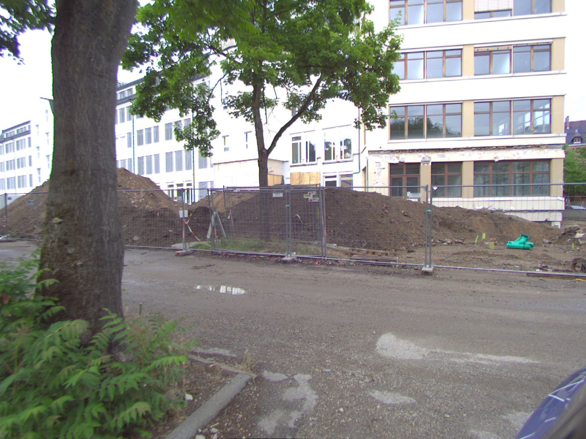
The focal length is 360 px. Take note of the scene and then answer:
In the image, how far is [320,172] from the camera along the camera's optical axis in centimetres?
3576

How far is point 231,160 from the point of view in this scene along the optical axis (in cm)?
3747

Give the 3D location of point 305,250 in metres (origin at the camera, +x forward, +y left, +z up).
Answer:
(10.39, -0.35, -0.85)

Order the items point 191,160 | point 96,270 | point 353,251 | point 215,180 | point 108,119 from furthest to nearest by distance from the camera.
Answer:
point 191,160 > point 215,180 > point 353,251 > point 96,270 > point 108,119

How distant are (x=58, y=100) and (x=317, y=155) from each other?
33.9m

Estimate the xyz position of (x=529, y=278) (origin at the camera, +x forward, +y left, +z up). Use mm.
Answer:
(8044, -4968, -1203)

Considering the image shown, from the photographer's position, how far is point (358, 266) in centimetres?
921

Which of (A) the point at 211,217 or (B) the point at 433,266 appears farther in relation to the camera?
(A) the point at 211,217

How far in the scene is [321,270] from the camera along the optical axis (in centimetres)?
867

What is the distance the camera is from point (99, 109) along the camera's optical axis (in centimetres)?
262

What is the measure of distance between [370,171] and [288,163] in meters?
12.1

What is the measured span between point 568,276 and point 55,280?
35.9 ft

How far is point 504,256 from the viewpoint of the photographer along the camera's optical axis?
1076cm

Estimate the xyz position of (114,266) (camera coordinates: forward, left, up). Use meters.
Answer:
(8.99, 4.55, -1.16)

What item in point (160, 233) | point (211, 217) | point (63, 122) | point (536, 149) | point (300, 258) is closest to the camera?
point (63, 122)

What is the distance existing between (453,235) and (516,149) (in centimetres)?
1430

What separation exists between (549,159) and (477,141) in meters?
5.00

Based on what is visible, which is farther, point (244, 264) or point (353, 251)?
point (353, 251)

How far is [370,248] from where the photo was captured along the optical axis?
1160cm

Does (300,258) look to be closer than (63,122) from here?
No

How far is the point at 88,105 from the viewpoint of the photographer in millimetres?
2579

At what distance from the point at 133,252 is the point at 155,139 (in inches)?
1674

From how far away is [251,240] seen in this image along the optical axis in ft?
37.7
